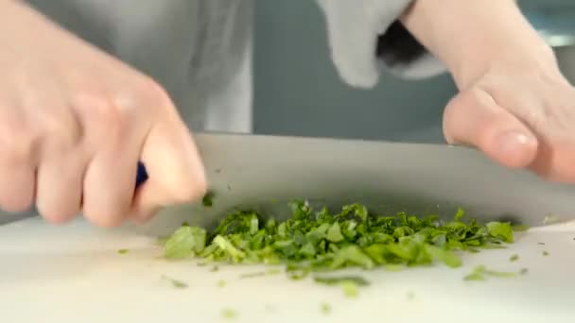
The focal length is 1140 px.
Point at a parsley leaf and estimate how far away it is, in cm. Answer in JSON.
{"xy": [185, 242], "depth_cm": 50.6}
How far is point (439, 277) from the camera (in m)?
0.465
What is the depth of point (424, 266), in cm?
47.5
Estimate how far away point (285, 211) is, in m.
0.542
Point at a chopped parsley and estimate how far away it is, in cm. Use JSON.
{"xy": [338, 239], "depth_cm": 48.6}
